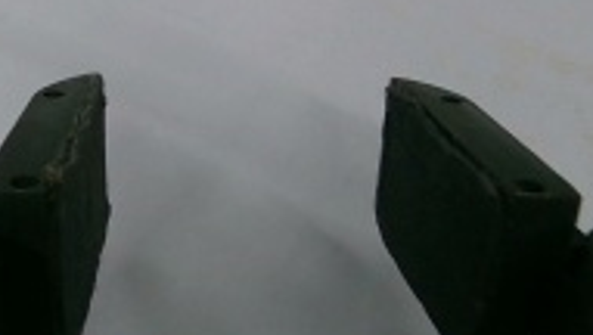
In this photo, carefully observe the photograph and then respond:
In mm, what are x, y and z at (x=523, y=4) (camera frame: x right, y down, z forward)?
(49, -36, 156)

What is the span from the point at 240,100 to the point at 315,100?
0.015 meters

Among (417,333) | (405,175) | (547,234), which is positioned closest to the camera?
(547,234)

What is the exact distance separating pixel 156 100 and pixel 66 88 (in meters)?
0.042

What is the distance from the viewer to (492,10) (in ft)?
0.506

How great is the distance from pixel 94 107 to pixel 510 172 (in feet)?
0.169

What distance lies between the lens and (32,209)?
66 millimetres

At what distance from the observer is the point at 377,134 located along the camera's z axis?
0.443 feet

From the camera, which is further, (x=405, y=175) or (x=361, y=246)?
(x=361, y=246)

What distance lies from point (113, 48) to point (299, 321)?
0.067 meters

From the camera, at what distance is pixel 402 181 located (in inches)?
3.79

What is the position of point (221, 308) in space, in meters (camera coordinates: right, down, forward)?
(-0.013, 0.023, 0.115)

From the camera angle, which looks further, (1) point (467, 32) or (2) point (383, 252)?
(1) point (467, 32)

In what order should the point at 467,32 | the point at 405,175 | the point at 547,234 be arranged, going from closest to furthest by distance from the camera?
the point at 547,234, the point at 405,175, the point at 467,32

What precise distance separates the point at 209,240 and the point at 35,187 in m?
0.055

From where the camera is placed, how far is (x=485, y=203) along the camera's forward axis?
76mm

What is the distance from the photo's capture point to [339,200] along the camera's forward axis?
0.127 m

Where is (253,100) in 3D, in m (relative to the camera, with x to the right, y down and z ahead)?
(-0.009, -0.013, 0.135)

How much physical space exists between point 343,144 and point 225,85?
2.6 cm

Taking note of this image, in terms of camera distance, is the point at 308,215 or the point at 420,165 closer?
the point at 420,165

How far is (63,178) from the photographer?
0.231 feet

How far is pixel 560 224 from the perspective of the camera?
2.92 inches

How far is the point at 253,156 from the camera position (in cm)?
12.9
